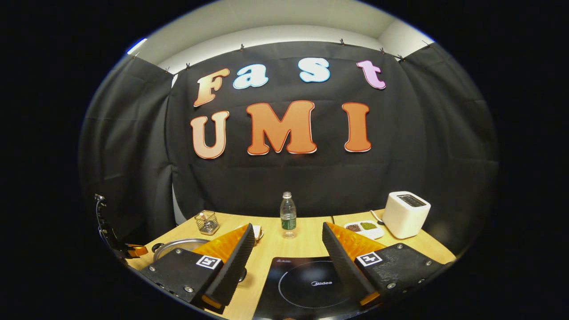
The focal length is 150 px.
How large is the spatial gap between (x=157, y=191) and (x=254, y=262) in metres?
0.97

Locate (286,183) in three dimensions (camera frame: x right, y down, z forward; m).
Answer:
(0.026, 0.055, 0.768)

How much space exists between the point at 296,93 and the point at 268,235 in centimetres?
79.0

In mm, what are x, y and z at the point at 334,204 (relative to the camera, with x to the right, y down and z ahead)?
(291, 189, 746)

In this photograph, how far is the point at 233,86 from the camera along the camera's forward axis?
69.0 centimetres

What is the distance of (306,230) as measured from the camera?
59.9 cm

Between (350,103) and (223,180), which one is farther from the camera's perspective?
(223,180)

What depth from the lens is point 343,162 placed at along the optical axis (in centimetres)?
69.2

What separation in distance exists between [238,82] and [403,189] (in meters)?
1.24

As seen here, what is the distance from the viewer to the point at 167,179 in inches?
32.19

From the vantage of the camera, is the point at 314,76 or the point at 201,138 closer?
the point at 314,76

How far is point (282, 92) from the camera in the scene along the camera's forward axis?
0.66m

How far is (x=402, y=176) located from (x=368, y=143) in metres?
0.33

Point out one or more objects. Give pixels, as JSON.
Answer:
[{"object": "cooktop", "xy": [311, 284]}, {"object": "toaster", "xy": [405, 213]}]

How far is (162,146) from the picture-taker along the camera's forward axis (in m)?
0.78

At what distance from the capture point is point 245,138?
75.1cm

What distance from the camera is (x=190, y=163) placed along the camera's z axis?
0.84 meters
